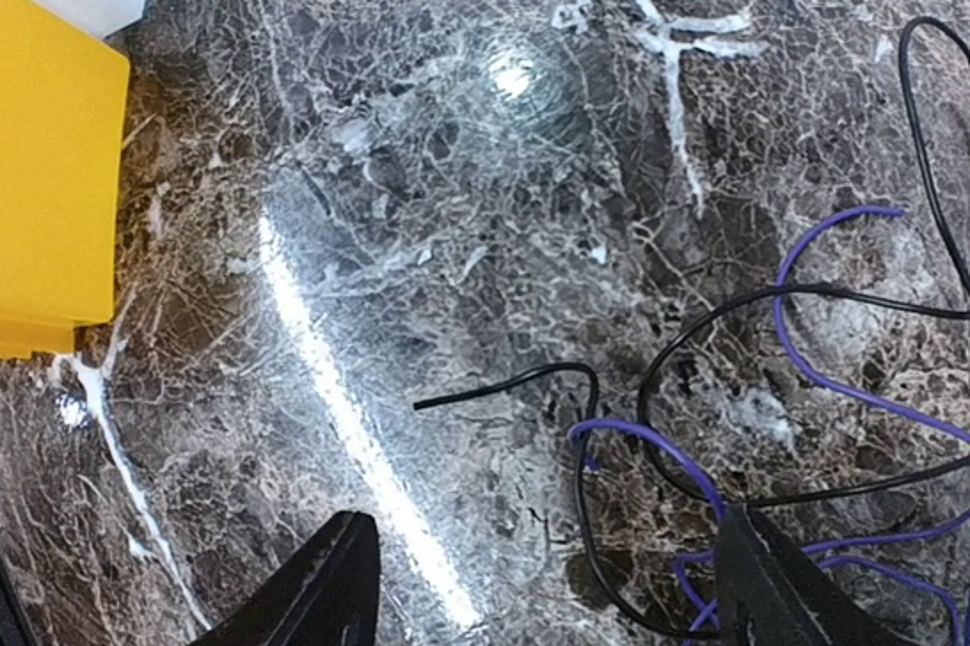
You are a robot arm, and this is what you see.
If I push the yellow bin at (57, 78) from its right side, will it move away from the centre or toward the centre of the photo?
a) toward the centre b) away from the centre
b
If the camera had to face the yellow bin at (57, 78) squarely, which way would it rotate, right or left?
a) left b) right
a
